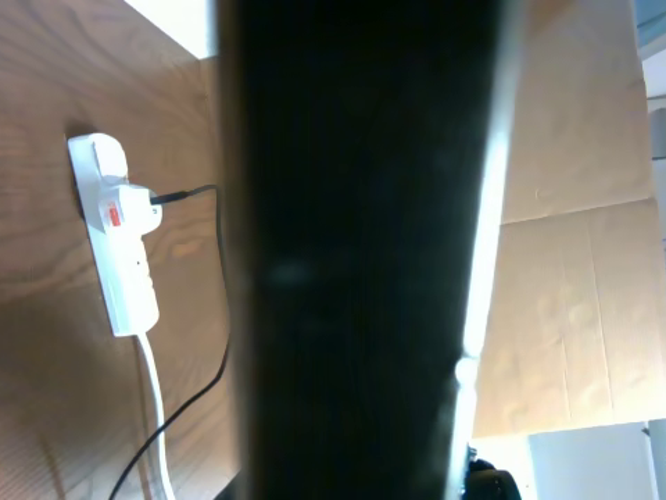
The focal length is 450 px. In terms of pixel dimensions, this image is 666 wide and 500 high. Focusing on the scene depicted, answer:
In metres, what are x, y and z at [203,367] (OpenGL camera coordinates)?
(-0.185, -0.167, -0.647)

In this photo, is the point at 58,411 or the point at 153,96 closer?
the point at 58,411

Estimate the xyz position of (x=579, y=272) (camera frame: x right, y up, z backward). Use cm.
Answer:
(44.1, -4.1, -79.6)

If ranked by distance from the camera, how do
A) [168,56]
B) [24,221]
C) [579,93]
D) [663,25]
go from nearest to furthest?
[24,221] < [168,56] < [579,93] < [663,25]

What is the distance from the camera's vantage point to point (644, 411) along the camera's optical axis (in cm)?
80.3

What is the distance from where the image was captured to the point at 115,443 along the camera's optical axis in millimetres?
433

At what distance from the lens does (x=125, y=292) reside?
0.45 m

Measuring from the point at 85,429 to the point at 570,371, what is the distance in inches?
30.80

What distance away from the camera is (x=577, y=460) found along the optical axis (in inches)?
131.15

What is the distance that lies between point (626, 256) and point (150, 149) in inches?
31.20

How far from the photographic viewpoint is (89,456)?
0.40 meters

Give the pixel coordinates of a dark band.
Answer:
[351,250]

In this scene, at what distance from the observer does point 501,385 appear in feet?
2.76

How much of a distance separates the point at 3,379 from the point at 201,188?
18.44 inches

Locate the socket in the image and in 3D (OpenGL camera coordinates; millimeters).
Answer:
(114,238), at (-214, 12, -444)

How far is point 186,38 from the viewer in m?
0.75

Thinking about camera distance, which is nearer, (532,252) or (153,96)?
(153,96)

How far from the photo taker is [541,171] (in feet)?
2.58

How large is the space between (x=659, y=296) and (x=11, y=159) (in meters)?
0.94
